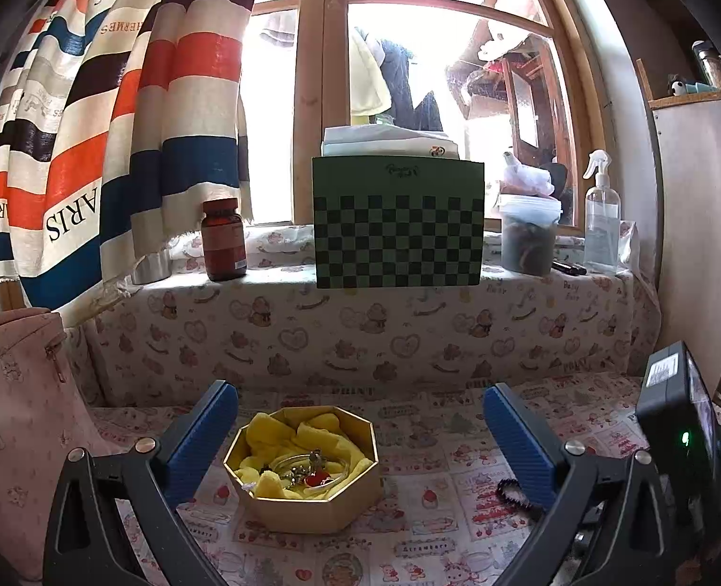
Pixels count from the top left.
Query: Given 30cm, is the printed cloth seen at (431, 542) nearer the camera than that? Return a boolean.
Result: True
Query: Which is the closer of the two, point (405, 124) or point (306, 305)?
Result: Point (306, 305).
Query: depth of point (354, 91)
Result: About 58.6cm.
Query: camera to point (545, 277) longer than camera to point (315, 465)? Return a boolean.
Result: True
